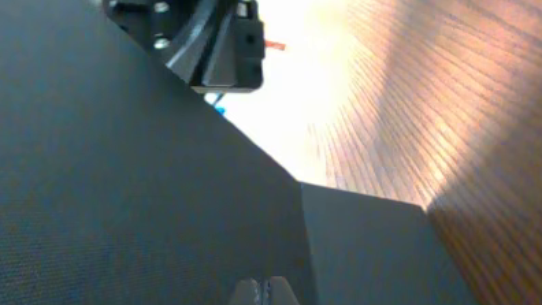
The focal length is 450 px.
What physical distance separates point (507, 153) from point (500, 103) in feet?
0.089

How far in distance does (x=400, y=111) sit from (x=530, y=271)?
0.167m

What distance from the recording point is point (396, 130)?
0.330 metres

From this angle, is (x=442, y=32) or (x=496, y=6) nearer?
(x=496, y=6)

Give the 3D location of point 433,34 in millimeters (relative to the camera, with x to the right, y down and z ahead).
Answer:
(109, -79, 301)

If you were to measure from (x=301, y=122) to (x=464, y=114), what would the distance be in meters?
0.398

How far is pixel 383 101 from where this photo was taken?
14.25 inches

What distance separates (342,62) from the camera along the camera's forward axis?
19.43 inches

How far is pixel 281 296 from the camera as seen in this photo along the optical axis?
0.263 ft

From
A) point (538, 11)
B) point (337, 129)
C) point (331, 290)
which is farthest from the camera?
point (337, 129)

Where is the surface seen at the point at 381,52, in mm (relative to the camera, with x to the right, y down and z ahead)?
(95, -87, 388)

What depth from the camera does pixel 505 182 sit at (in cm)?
20.6

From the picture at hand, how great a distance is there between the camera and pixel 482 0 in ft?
0.821

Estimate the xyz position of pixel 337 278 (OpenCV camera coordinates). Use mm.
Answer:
(28, 54, 193)

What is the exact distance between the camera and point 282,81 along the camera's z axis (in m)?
0.863

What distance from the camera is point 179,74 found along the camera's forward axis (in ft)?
0.777

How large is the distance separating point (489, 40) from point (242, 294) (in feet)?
0.701

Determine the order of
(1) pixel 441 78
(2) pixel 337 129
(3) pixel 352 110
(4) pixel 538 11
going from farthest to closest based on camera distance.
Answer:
(2) pixel 337 129 > (3) pixel 352 110 > (1) pixel 441 78 > (4) pixel 538 11

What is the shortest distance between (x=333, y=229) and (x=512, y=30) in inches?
5.19

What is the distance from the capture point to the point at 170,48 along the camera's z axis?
228 mm

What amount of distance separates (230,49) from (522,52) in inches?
6.28

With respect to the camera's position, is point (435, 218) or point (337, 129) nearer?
point (435, 218)

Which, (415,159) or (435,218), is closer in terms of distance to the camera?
(435,218)
